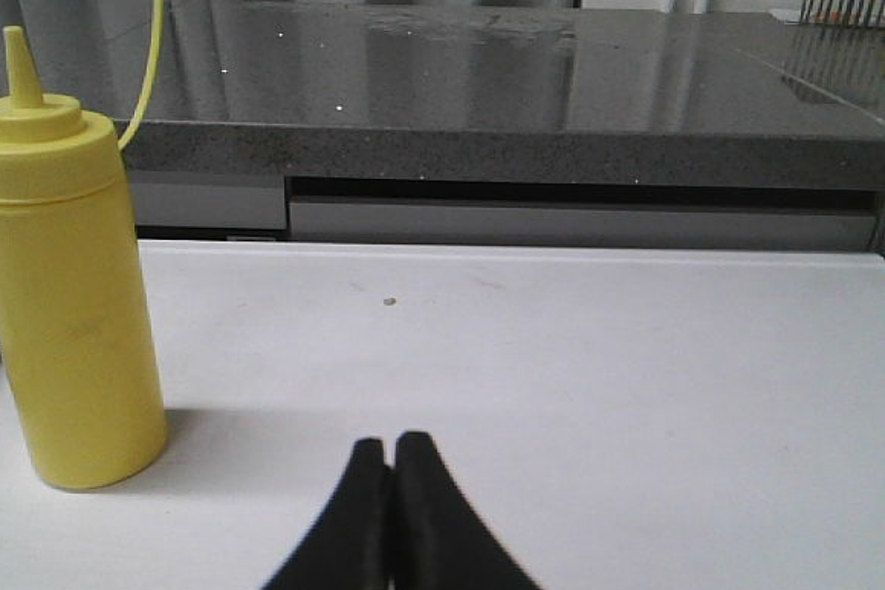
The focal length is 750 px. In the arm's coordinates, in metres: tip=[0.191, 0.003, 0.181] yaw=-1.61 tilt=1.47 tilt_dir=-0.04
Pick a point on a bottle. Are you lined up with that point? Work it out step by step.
Bottle: pixel (45, 194)
Where the gripper would land if lowered straight down: below the image
Offset right in the image ~ -0.134 m
Offset up in the image ~ 0.181 m
Image right, in the arm's axes = (cos(yaw), sin(yaw)) = (cos(-1.61), sin(-1.61)) = (-0.039, -0.999)
Image up, in the arm's axes = (-sin(yaw), cos(yaw)) = (0.999, -0.039)
Move = offset right * image right + offset up * image up = -0.134 * (-0.039, -0.999) + 0.181 * (0.999, -0.039) = (0.186, 0.127) m
New position = tip + move = (0.191, 0.003) + (0.186, 0.127) = (0.377, 0.130) m
Length of the move = sqrt(0.186**2 + 0.127**2) = 0.225 m
Lined up (within 0.02 m)? 0.225 >= 0.02, so no
